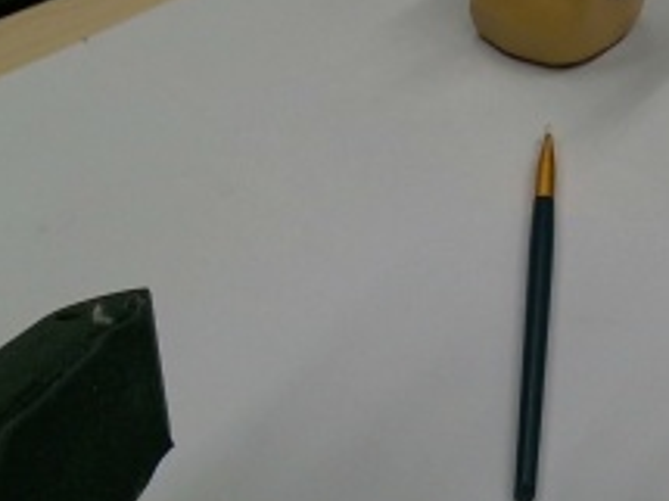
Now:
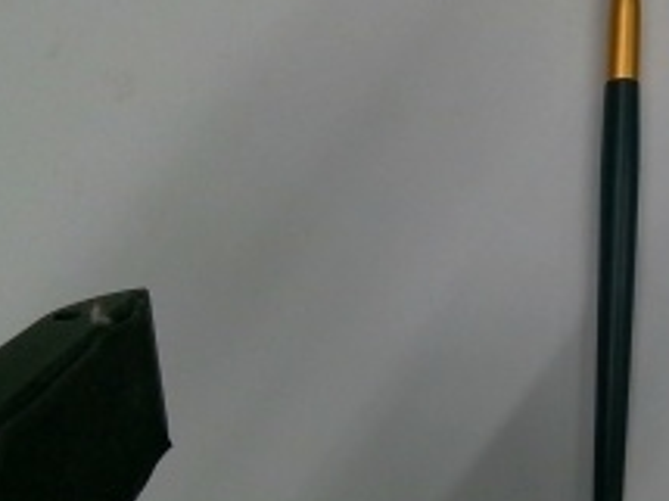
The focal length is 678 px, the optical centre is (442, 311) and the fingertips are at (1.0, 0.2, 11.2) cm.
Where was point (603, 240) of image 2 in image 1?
[530, 280]
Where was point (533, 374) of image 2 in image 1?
[475, 359]
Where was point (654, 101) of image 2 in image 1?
[567, 213]
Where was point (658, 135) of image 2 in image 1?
[569, 231]
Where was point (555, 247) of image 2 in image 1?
[496, 288]
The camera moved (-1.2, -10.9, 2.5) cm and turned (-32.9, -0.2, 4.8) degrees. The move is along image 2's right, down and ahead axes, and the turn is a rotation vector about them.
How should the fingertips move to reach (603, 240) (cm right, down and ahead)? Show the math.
Match in image 1: (530, 280)
Lens distortion: small
Without the rotation = (530, 280) rotated by (32.9, 0.2, -4.8) degrees = (530, -183)
Parallax in y = -183 - 240 = -423 px
Pixels from centre = -183 - 311 = -494 px
Depth = (focal length * move down - pixels from centre * move ahead) / parallax = (678 * (-10.9) - (-494) * 2.5) / (-423) = (-7390.2 - (-1235)) / (-423) = -6155.2 / (-423) = 14.6 cm
Right of the camera = (x - centre x) * depth / focal length = (603 - 442) * 14.6 / 678 = 3.5 cm
Down from the camera = (y - centre y) * depth / focal length = (240 - 311) * 14.6 / 678 = -1.5 cm
From the fingertips = (right, down, depth) - fingertips = (3.5, -1.5, 14.6) - (1.0, 0.2, 11.2) = (2.5, -1.7, 3.4) cm
Between the fingers? no
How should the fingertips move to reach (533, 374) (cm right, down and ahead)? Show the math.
Match in image 1: (475, 359)
Lens distortion: small
Without the rotation = (475, 359) rotated by (32.9, 0.2, -4.8) degrees = (468, -66)
Parallax in y = -66 - 374 = -440 px
Pixels from centre = -66 - 311 = -377 px
Depth = (focal length * move down - pixels from centre * move ahead) / parallax = (678 * (-10.9) - (-377) * 2.5) / (-440) = (-7390.2 - (-942.5)) / (-440) = -6447.7 / (-440) = 14.7 cm
Right of the camera = (x - centre x) * depth / focal length = (533 - 442) * 14.7 / 678 = 2.0 cm
Down from the camera = (y - centre y) * depth / focal length = (374 - 311) * 14.7 / 678 = 1.4 cm
From the fingertips = (right, down, depth) - fingertips = (2.0, 1.4, 14.7) - (1.0, 0.2, 11.2) = (1.0, 1.2, 3.5) cm
Between the fingers? no
